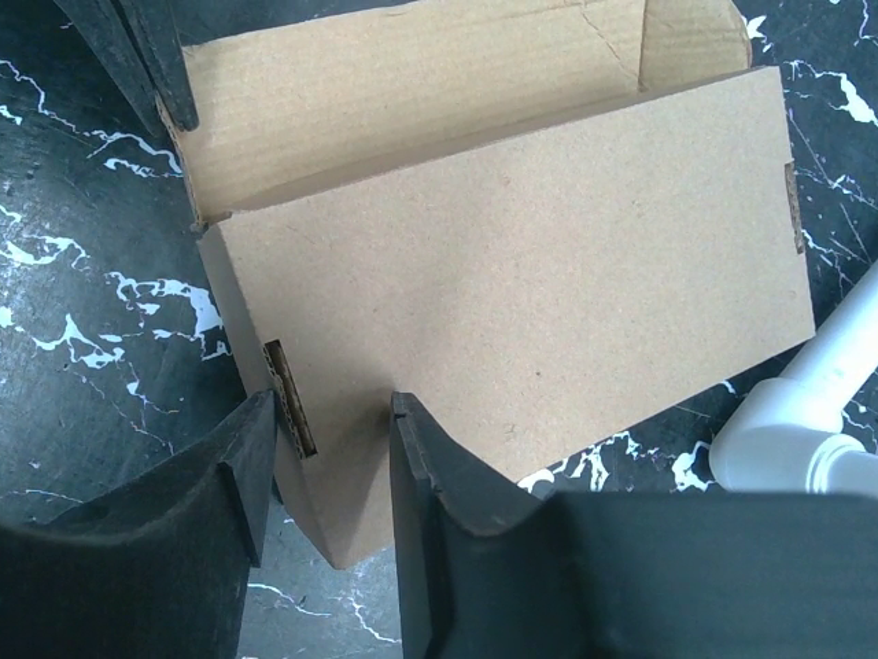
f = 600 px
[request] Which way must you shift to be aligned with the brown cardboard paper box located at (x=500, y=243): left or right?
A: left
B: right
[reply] B
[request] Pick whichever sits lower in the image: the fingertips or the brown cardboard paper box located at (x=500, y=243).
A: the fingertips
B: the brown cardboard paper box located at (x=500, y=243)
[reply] A
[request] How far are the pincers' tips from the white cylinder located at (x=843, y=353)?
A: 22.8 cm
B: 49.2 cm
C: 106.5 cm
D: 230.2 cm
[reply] A
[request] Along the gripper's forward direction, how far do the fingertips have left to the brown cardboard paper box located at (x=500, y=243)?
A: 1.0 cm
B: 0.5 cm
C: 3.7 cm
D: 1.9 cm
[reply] C
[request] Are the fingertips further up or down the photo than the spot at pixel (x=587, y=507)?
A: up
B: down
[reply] A
